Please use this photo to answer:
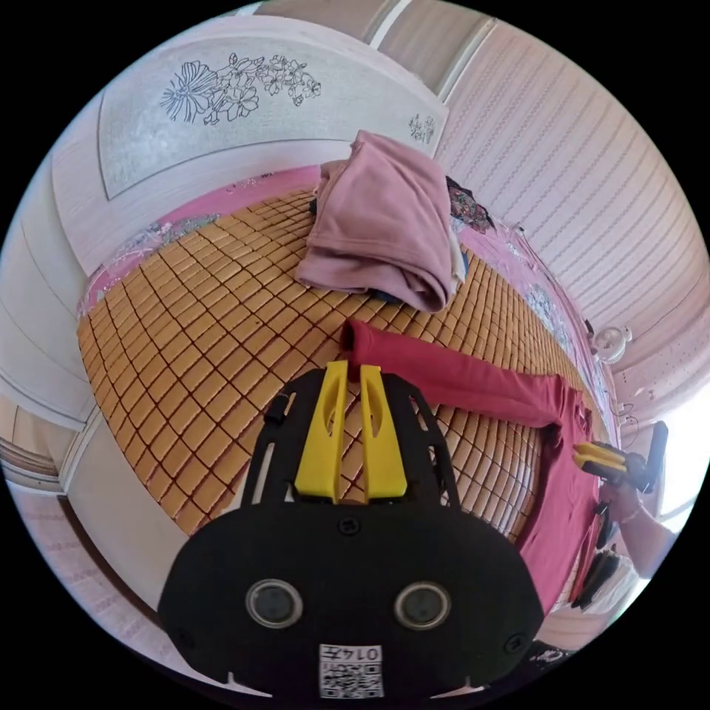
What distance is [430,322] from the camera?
302 millimetres

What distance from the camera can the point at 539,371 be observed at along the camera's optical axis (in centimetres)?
36.3

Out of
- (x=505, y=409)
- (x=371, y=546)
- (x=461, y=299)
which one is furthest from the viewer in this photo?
(x=461, y=299)

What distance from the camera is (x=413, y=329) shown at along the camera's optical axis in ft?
0.936

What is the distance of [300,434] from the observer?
76mm

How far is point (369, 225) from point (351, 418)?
0.750 ft

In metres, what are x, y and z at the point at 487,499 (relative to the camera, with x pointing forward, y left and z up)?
(0.205, -0.170, -0.180)

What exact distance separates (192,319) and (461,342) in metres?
0.373

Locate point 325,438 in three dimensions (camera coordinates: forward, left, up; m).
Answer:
(0.075, 0.012, -0.029)

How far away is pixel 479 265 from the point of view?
47.2 centimetres

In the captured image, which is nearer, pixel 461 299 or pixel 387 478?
pixel 387 478

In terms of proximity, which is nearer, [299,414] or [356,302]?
[299,414]

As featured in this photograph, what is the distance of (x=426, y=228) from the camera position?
0.810 feet

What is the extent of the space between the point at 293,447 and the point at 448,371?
0.707 ft

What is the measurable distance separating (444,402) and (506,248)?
90.1 cm

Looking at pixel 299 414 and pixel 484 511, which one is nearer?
pixel 299 414

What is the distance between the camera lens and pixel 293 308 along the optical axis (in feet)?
0.778

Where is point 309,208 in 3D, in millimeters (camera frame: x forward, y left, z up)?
(340, 95, 305)

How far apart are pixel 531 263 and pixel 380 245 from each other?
3.595ft

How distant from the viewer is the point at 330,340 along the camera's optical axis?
0.769 ft

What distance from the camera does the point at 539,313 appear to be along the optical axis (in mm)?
522

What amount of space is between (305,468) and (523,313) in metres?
0.635

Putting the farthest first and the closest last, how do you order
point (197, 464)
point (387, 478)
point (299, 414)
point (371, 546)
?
1. point (197, 464)
2. point (299, 414)
3. point (387, 478)
4. point (371, 546)
